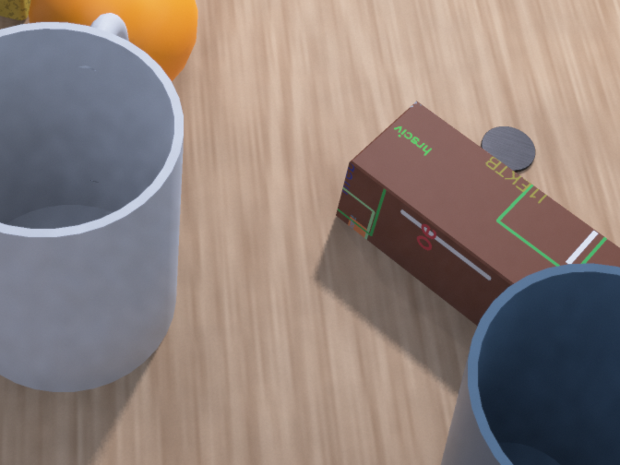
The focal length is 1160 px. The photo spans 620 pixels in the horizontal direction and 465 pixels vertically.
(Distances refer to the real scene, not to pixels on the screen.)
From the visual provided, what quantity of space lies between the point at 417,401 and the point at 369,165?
3.74 inches

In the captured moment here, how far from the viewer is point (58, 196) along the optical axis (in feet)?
1.55

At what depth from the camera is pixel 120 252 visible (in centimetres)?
36.9

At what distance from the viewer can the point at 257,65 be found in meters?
0.54

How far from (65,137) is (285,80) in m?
0.13

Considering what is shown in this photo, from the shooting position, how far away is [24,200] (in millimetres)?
467

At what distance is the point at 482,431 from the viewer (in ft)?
1.08

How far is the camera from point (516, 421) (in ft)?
1.42

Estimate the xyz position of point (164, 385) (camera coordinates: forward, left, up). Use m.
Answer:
(0.446, 0.056, -0.059)

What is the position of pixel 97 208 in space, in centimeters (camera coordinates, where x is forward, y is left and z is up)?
(48.0, 8.8, 1.0)

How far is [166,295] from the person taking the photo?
1.411 ft

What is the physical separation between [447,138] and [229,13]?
13.9 centimetres

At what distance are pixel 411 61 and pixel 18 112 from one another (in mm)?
204

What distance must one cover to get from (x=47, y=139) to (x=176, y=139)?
0.295ft

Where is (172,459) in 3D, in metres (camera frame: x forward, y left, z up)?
(0.431, 0.051, -0.085)

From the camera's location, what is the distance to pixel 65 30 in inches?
15.39

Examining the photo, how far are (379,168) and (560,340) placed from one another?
0.358 feet

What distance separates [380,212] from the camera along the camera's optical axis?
0.47 metres
